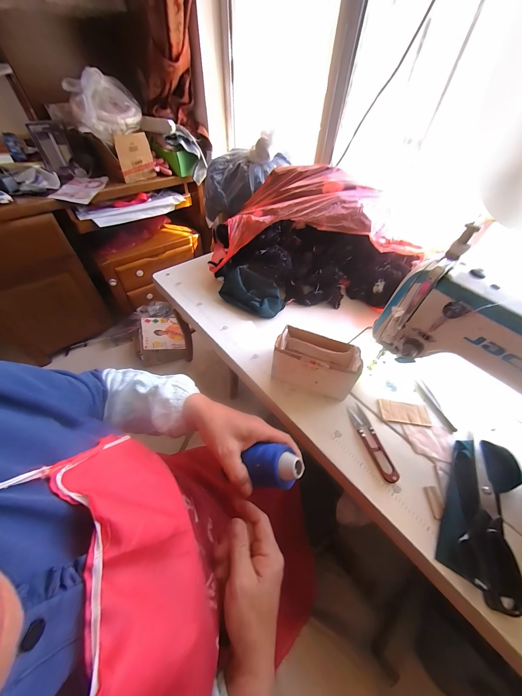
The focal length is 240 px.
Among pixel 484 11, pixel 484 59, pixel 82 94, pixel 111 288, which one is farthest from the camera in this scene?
pixel 111 288

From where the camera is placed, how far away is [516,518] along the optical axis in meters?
0.306

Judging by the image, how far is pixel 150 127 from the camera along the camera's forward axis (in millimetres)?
1118

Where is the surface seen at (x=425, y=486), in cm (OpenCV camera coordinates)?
(22.9, 19.2, 32.9)

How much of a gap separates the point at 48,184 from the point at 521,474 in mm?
1665

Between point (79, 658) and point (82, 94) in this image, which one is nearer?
point (79, 658)

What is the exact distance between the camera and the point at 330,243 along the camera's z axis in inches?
21.68

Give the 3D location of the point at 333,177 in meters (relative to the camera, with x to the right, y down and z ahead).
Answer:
(0.187, -0.438, 0.607)

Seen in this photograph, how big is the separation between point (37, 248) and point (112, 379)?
1.147 m

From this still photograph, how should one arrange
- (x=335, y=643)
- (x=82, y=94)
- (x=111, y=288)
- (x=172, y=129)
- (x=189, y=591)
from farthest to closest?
(x=111, y=288), (x=172, y=129), (x=82, y=94), (x=335, y=643), (x=189, y=591)

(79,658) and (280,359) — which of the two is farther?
(280,359)

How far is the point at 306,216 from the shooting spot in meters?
0.553

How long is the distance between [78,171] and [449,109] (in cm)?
155.5

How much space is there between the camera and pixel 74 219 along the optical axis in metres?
1.054

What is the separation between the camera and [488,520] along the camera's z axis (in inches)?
11.82

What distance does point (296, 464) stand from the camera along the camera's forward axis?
275 millimetres

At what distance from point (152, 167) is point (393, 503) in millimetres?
1547

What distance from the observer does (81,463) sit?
0.209 meters

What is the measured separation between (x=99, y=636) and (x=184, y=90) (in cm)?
157.0

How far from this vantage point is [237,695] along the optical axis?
0.216m

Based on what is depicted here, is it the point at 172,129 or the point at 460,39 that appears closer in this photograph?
the point at 460,39

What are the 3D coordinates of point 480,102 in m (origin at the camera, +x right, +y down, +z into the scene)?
(0.730, -0.819, 0.789)

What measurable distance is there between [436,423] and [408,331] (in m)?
0.175
